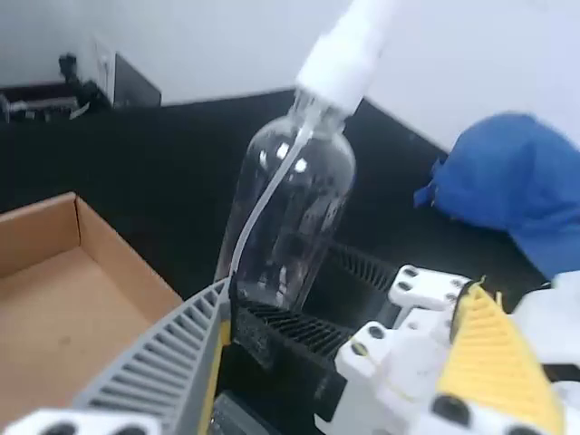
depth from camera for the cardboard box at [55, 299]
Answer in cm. approximately 30.4 cm
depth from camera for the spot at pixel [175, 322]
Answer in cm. approximately 10.5 cm
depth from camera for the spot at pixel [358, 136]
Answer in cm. approximately 59.8 cm
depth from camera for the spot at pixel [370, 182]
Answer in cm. approximately 51.6 cm
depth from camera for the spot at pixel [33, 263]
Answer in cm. approximately 31.7 cm
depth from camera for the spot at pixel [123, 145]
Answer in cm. approximately 45.8 cm
